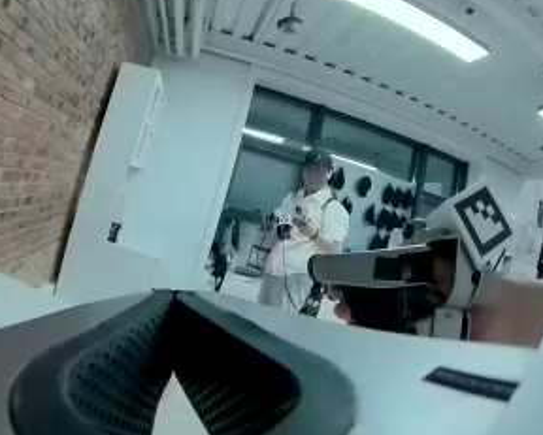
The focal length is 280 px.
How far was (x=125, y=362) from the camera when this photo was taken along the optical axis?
0.08 m

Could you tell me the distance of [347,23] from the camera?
2267 millimetres

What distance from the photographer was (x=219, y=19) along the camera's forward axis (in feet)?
7.91

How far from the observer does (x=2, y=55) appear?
49.4 cm

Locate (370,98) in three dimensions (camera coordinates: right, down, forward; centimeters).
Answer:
(125.1, -135.5, 336.0)

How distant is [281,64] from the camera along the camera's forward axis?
291.7 cm

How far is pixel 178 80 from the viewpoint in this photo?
2.61 meters

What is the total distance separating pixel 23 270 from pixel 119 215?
26.98 inches

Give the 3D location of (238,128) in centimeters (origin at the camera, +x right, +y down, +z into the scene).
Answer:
(-31.6, -92.1, 291.2)

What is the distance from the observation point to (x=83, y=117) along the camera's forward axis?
1.29 meters

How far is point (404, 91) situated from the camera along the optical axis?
3.42 m

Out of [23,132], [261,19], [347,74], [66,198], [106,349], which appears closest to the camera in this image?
[106,349]

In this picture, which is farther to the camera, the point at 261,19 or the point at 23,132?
the point at 261,19

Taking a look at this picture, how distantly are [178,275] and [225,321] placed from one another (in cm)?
299.2

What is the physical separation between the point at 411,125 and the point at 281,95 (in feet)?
5.92

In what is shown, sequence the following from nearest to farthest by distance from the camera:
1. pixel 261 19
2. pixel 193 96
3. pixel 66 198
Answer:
pixel 66 198
pixel 261 19
pixel 193 96

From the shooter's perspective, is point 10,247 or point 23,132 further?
point 10,247

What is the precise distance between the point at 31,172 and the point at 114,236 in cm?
77.7

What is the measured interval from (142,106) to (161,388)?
1.78m

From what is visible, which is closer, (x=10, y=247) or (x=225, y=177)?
(x=10, y=247)

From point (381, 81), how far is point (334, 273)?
3.68m

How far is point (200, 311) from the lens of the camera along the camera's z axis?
0.10 meters

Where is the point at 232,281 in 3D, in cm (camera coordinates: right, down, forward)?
(-41.5, 73.6, 332.0)
